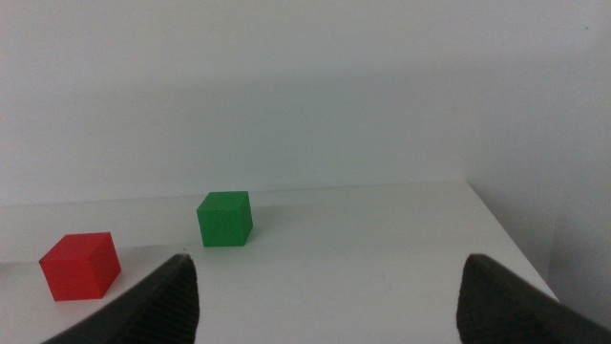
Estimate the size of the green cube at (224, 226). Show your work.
Actual span ~ 6.8 cm
Edge pixels: (223, 192), (226, 246)
Span in pixels = sqrt((226 - 223)**2 + (246 - 192)**2) = 54 px
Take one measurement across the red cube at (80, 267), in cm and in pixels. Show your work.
Actual span ~ 7.0 cm
Edge pixels: (78, 235), (82, 298)
Span in pixels = sqrt((82 - 78)**2 + (298 - 235)**2) = 63 px
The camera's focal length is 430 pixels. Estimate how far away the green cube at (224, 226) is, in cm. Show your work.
Depth = focal length * actual span / span in pixels = 430 * 6.8 / 54 = 54.1 cm
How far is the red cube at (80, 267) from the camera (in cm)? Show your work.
Depth = focal length * actual span / span in pixels = 430 * 7.0 / 63 = 47.8 cm
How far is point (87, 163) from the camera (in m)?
0.66
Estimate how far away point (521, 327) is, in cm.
8.8
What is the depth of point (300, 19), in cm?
57.6
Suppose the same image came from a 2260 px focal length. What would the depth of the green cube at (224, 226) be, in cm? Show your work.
Depth = focal length * actual span / span in pixels = 2260 * 6.8 / 54 = 284.6 cm
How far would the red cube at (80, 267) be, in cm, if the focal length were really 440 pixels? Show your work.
Depth = focal length * actual span / span in pixels = 440 * 7.0 / 63 = 48.9 cm
